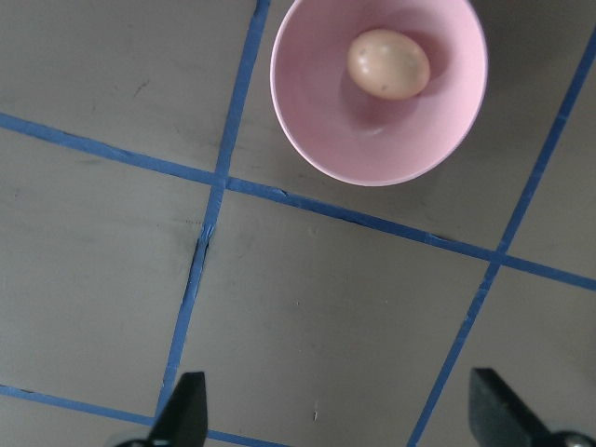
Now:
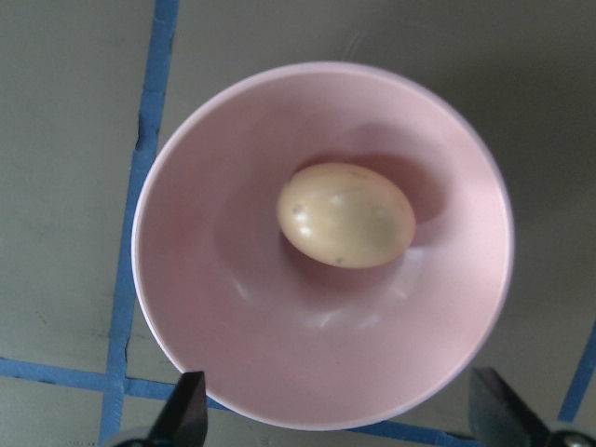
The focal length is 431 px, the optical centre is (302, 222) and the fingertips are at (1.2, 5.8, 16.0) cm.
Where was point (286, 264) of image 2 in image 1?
[342, 103]
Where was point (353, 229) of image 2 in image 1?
[394, 66]
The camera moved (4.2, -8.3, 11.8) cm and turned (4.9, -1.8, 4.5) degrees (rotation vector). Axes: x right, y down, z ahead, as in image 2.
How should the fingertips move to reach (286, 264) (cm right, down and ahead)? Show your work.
Match in image 1: (342, 103)
Lens distortion: small
Without the rotation = (342, 103) rotated by (-4.9, 1.8, -4.5) degrees = (347, 138)
Shift in y = 138 − 264 = -126 px
Pixels from centre = 138 − 222 = -84 px
Depth = (focal length × move down − pixels from centre × move ahead) ÷ shift = (431 × (-8.3) − (-84) × 11.8) ÷ (-126) = (-3577.3 − (-991.2)) ÷ (-126) = -2586.1 ÷ (-126) = 20.5 cm
Right of the camera = (x − centre x) × depth ÷ focal length = (286 − 302) × 20.5 ÷ 431 = -0.8 cm
Down from the camera = (y − centre y) × depth ÷ focal length = (264 − 222) × 20.5 ÷ 431 = 2.0 cm
Offset = (right, down, depth) − fingertips = (-0.8, 2.0, 20.5) − (1.2, 5.8, 16.0) = (-2.0, -3.8, 4.5) cm
If I closed now, would that point be between the fingertips? no
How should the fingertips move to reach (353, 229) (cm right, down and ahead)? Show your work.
Match in image 1: (394, 66)
Lens distortion: small
Without the rotation = (394, 66) rotated by (-4.9, 1.8, -4.5) degrees = (395, 99)
Shift in y = 99 − 229 = -130 px
Pixels from centre = 99 − 222 = -123 px
Depth = (focal length × move down − pixels from centre × move ahead) ÷ shift = (431 × (-8.3) − (-123) × 11.8) ÷ (-130) = (-3577.3 − (-1451.4)) ÷ (-130) = -2125.9 ÷ (-130) = 16.4 cm
Right of the camera = (x − centre x) × depth ÷ focal length = (353 − 302) × 16.4 ÷ 431 = 1.9 cm
Down from the camera = (y − centre y) × depth ÷ focal length = (229 − 222) × 16.4 ÷ 431 = 0.3 cm
Offset = (right, down, depth) − fingertips = (1.9, 0.3, 16.4) − (1.2, 5.8, 16.0) = (0.7, -5.5, 0.4) cm
If I closed now, would that point be between the fingertips? no
